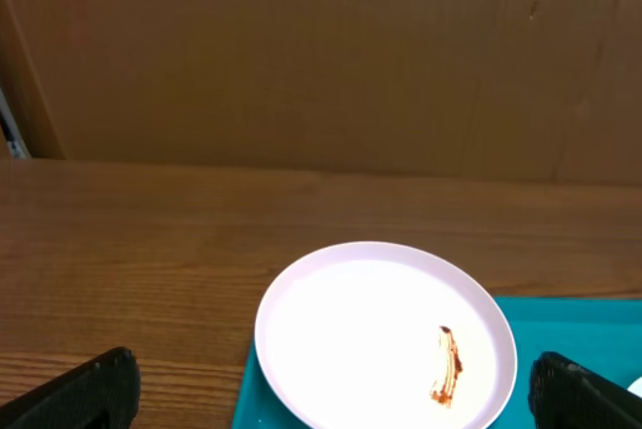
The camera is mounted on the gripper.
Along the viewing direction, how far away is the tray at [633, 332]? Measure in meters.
approx. 0.341 m
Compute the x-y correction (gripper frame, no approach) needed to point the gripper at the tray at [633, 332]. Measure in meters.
0.253 m right, 0.158 m down
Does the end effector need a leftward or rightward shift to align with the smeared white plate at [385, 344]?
right
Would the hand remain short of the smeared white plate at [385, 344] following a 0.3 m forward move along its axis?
no
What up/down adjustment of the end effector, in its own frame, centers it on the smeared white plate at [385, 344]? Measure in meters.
0.145 m down
